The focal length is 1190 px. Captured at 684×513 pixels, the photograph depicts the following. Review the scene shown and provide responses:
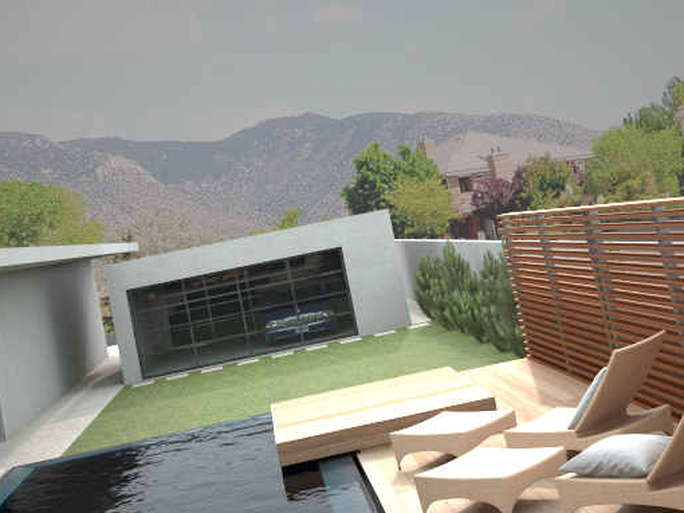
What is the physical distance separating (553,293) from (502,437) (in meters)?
2.65

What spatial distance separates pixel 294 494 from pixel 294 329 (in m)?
18.5

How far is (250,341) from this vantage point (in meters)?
28.1

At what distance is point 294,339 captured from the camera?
28226 mm

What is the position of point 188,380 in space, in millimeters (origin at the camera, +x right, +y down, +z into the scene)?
(-3310, 2638, 25986)

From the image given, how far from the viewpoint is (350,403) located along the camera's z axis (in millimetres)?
12155

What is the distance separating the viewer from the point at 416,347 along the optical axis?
2356 cm

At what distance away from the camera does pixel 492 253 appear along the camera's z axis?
22.3 meters

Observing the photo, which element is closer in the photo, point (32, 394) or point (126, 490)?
point (126, 490)

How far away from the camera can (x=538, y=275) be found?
13028 millimetres

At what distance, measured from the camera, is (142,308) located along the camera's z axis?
1100 inches

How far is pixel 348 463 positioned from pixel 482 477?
2895 mm

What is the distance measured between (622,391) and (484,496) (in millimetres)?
1519

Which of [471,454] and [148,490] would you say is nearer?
[471,454]

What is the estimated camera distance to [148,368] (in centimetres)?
2796

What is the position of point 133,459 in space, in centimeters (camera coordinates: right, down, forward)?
(-223, 215, 1298)

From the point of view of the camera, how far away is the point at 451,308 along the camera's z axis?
23725mm

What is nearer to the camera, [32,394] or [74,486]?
[74,486]

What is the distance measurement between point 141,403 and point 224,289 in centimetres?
520

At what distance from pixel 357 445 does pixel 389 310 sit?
17.5m

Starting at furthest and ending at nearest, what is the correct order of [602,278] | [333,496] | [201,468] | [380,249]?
[380,249] → [201,468] → [602,278] → [333,496]

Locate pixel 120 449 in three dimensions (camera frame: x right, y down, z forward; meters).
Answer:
(-2.54, 2.18, 13.90)

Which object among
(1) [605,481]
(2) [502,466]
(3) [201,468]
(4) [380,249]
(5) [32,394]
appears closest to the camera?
(1) [605,481]
